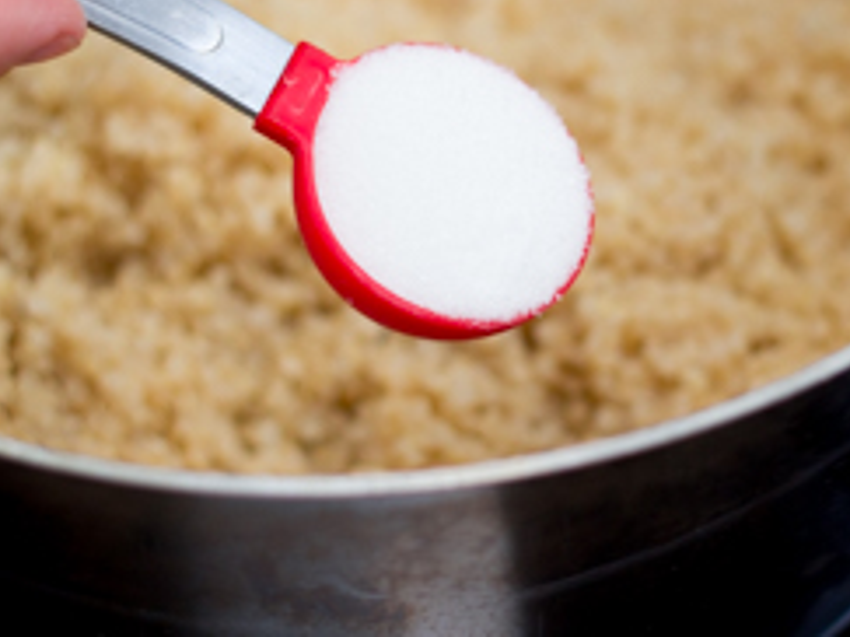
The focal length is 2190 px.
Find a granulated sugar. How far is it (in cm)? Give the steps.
Pixel: (452, 183)
Edges: (337, 75), (561, 288)
Apparent size = √((561 − 337)² + (288 − 75)²) = 309 px
True size ≈ 4.3 cm
Distance = focal length × true size ÷ apparent size = 2190 × 4.3 ÷ 309 = 30.5 cm
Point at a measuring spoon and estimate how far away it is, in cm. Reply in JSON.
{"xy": [201, 57], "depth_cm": 29.4}
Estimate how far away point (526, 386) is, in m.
0.36
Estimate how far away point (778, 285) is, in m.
0.37
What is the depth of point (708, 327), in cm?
36.3
